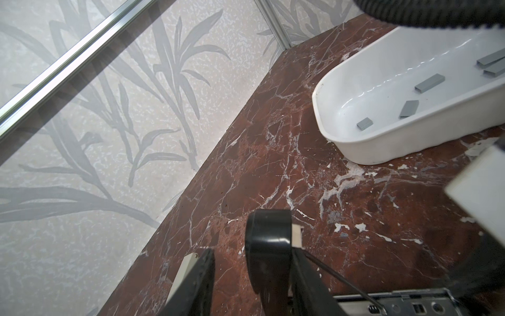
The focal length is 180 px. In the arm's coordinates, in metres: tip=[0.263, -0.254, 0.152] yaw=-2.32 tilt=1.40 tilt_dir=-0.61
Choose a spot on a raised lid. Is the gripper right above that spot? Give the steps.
Raised lid: at (268, 235)
Spot straight below the gripper: (344, 315)
Offset right in the picture: about 0.018 m, ignoring height (the point only appears left of the landing spot because of the viewpoint)
Offset up in the picture: about 0.002 m
Picture right, in the arm's axes = (cos(yaw), sin(yaw)) = (cos(-2.32), sin(-2.32)) = (-0.681, -0.732)
Picture up, in the arm's axes = (-sin(yaw), cos(yaw)) = (0.732, -0.681)
Move = offset right * picture right + offset up * picture up = 0.018 * (-0.681, -0.732) + 0.002 * (0.732, -0.681) = (-0.011, -0.015) m
Target = tip + move = (0.263, -0.254) + (-0.011, -0.015) = (0.252, -0.269) m
Length of the move = sqrt((-0.011)^2 + (-0.015)^2) = 0.019 m
Lined up (within 0.02 m)? 0.019 < 0.02, so yes
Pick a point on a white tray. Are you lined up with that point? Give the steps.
White tray: at (369, 148)
Spot straight below the gripper: (344, 315)
Offset right in the picture: about 0.095 m
Offset up in the picture: about 0.123 m
Picture right, in the arm's axes = (cos(yaw), sin(yaw)) = (cos(-2.32), sin(-2.32)) = (-0.681, -0.732)
Picture up, in the arm's axes = (-sin(yaw), cos(yaw)) = (0.732, -0.681)
Move = offset right * picture right + offset up * picture up = 0.095 * (-0.681, -0.732) + 0.123 * (0.732, -0.681) = (0.025, -0.153) m
Target = tip + move = (0.263, -0.254) + (0.025, -0.153) = (0.288, -0.407) m
Length of the move = sqrt(0.025^2 + (-0.153)^2) = 0.155 m
Lined up (within 0.02 m)? 0.155 >= 0.02, so no
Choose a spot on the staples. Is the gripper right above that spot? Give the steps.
Staples: at (429, 85)
Spot straight below the gripper: (344, 315)
Offset right in the picture: about 0.200 m
Offset up in the picture: about 0.193 m
Picture right, in the arm's axes = (cos(yaw), sin(yaw)) = (cos(-2.32), sin(-2.32)) = (-0.681, -0.732)
Picture up, in the arm's axes = (-sin(yaw), cos(yaw)) = (0.732, -0.681)
Move = offset right * picture right + offset up * picture up = 0.200 * (-0.681, -0.732) + 0.193 * (0.732, -0.681) = (0.005, -0.278) m
Target = tip + move = (0.263, -0.254) + (0.005, -0.278) = (0.268, -0.532) m
Length of the move = sqrt(0.005^2 + (-0.278)^2) = 0.278 m
Lined up (within 0.02 m)? 0.278 >= 0.02, so no
